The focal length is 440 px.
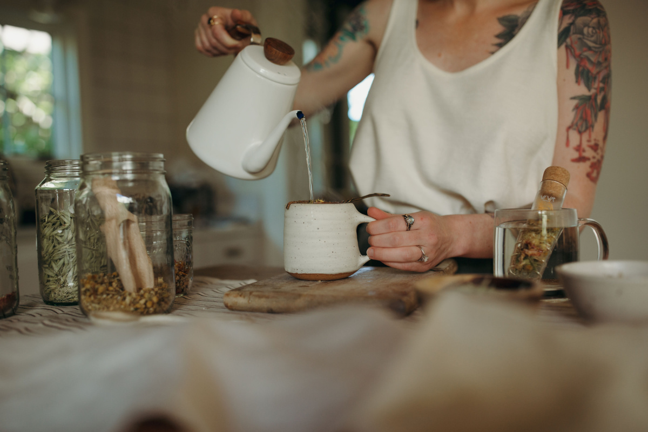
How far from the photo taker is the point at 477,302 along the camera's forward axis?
302mm

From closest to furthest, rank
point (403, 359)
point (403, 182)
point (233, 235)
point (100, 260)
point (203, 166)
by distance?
1. point (403, 359)
2. point (100, 260)
3. point (403, 182)
4. point (233, 235)
5. point (203, 166)

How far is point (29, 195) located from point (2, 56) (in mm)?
854

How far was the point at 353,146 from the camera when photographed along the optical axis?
1155mm

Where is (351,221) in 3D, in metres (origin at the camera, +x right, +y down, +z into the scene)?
(0.04, 0.01, 0.70)

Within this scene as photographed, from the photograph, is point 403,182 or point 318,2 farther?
point 318,2

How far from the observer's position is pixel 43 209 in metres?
0.63

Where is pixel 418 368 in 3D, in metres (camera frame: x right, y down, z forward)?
(0.06, 0.09, 0.27)

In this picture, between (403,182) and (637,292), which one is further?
(403,182)

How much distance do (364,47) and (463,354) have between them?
1126 mm

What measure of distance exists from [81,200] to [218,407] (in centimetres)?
37

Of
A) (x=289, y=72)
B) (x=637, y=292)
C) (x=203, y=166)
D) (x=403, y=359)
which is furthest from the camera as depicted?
(x=203, y=166)

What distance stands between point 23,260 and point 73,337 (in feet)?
6.78

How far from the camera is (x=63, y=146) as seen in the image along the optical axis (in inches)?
113

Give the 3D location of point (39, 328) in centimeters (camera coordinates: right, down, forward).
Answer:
(-35, 14, 53)

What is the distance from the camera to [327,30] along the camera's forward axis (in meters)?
3.21

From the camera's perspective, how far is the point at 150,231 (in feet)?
1.80

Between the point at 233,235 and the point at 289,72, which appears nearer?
the point at 289,72

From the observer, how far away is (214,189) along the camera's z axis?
3258mm

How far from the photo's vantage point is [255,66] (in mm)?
742

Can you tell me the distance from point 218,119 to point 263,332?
1.67 ft

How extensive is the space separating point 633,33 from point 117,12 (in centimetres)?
302

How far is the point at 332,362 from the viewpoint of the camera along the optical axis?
1.00 feet
